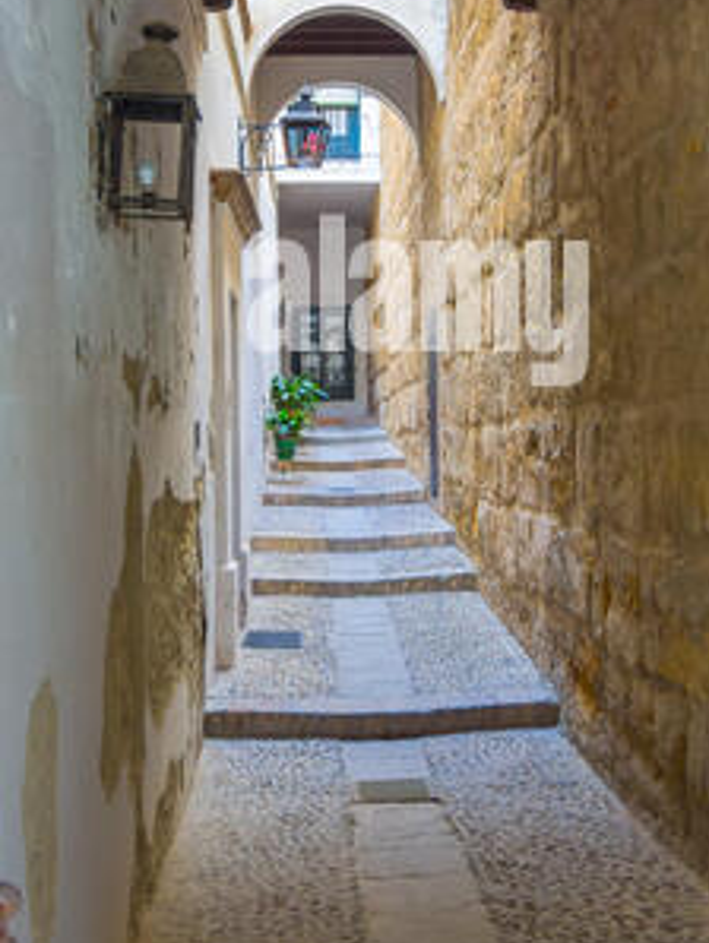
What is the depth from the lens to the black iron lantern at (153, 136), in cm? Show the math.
Edge pixels: (154, 21), (140, 220)
Real span across the line of sight ≈ 38.4 cm
Apparent span = √((154 - 140)² + (220 - 21)²) = 199 px
Focal length ≈ 1280 px
Distance = focal length · real span / apparent span = 1280 · 38.4 / 199 = 247.0 cm
